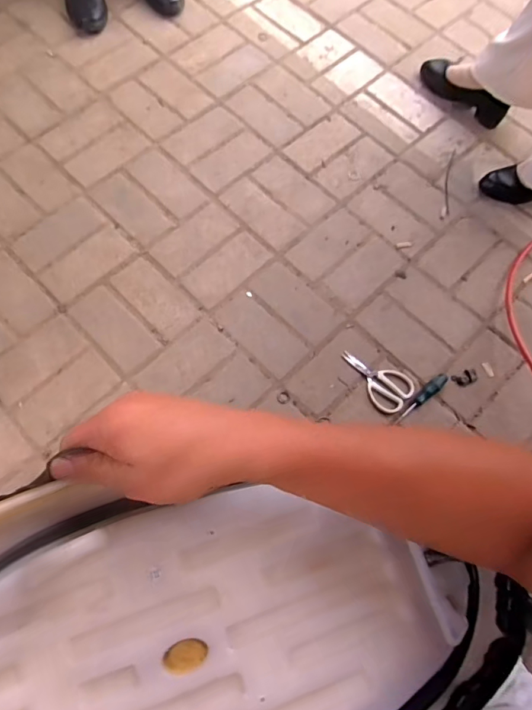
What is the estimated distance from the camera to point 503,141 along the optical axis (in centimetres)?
111.7

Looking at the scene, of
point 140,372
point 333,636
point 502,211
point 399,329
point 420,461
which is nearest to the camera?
point 420,461

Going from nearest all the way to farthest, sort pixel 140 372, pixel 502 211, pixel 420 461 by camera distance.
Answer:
pixel 420 461, pixel 140 372, pixel 502 211

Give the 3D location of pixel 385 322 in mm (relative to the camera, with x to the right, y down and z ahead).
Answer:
(233, -62, 915)

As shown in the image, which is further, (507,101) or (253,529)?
(507,101)

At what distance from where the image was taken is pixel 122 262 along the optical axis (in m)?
0.904

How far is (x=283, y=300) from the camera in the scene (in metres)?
0.910

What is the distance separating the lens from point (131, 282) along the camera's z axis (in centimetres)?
89.1

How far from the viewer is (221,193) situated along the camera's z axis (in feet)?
3.274

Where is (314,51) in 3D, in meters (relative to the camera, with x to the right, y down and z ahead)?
(0.112, -0.734, 1.171)

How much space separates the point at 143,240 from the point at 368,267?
0.465 m

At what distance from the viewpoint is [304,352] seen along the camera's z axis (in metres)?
0.867

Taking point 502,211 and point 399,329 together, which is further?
point 502,211

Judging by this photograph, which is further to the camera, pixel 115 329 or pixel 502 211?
pixel 502 211

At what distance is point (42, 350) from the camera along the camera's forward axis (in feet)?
2.695

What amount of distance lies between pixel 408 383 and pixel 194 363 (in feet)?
1.326

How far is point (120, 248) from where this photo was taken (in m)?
0.917

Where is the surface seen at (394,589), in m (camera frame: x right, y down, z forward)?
(0.102, 0.188, 0.351)

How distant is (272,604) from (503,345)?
29.74 inches

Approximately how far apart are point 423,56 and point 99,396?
1.110 metres

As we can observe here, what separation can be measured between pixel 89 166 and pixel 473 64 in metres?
0.869

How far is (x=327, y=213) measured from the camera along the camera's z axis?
1.000 metres

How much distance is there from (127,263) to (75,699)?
768 mm
